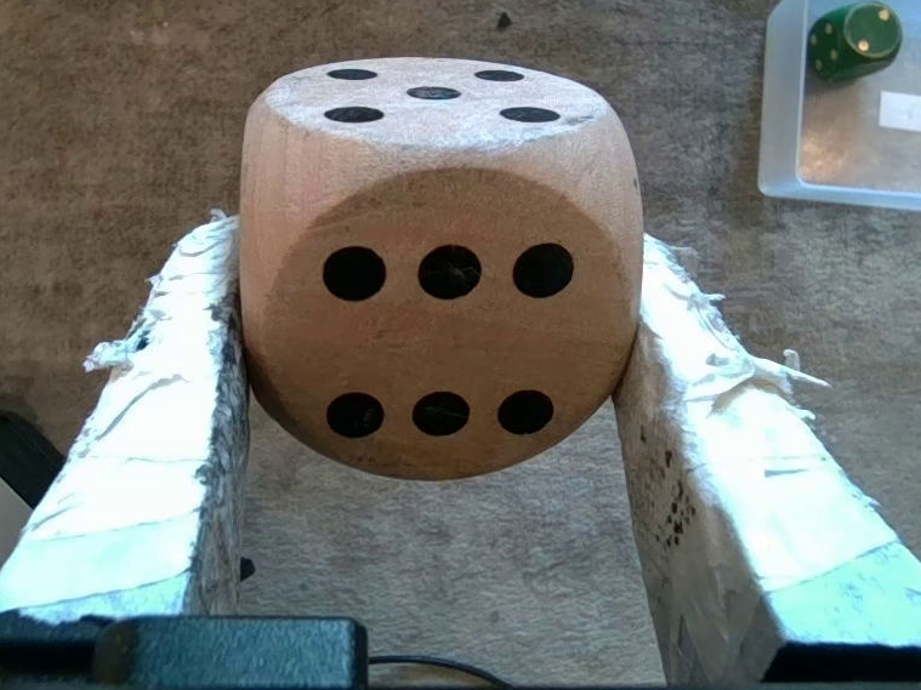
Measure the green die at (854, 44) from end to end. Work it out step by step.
Actual size ≈ 5.5 cm
Opposite edges: (843, 8), (863, 74)
Size in the image = √((863 − 843)² + (74 − 8)²) = 69 px
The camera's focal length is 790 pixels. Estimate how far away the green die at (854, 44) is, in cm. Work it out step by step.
Distance from the camera = focal length × actual size / size in the image = 790 × 5.5 / 69 = 63.0 cm
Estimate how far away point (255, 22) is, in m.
0.67
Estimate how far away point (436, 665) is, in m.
0.64
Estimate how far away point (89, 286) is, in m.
0.66
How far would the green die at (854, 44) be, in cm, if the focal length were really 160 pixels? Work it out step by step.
Distance from the camera = focal length × actual size / size in the image = 160 × 5.5 / 69 = 12.8 cm
